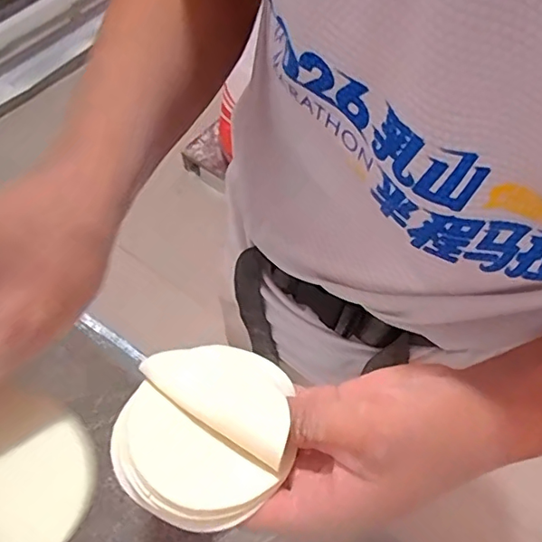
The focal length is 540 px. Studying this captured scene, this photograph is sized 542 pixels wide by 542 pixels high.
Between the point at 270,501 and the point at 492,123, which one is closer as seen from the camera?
the point at 492,123

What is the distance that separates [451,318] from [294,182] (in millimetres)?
134

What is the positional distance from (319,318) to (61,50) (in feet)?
8.325

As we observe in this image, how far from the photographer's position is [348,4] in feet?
0.734

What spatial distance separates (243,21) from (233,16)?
0.040 feet

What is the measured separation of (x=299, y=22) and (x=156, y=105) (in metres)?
0.097

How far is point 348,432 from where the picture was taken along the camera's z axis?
241 millimetres

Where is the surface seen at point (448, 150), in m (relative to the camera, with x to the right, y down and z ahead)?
(0.077, -0.052, 0.231)

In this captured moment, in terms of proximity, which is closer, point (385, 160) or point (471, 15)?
point (471, 15)

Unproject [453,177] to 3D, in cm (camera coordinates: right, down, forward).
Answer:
(8.3, -4.2, 24.1)

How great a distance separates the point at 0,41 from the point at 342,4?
252.4 centimetres

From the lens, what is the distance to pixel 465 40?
19.3 cm

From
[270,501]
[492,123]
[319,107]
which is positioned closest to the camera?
[492,123]

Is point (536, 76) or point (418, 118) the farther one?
point (418, 118)

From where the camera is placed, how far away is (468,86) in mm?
206

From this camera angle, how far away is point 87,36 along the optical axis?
104.02 inches

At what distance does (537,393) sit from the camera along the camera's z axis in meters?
0.266

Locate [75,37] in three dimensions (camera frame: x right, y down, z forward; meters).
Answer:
(-0.880, -1.058, 2.593)

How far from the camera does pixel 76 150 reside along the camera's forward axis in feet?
0.898

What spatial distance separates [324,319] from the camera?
40.8cm

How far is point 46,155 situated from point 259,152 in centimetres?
15.9

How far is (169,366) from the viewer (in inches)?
10.65

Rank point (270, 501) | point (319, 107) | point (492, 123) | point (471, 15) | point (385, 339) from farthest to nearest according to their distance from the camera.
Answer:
point (385, 339) → point (319, 107) → point (270, 501) → point (492, 123) → point (471, 15)
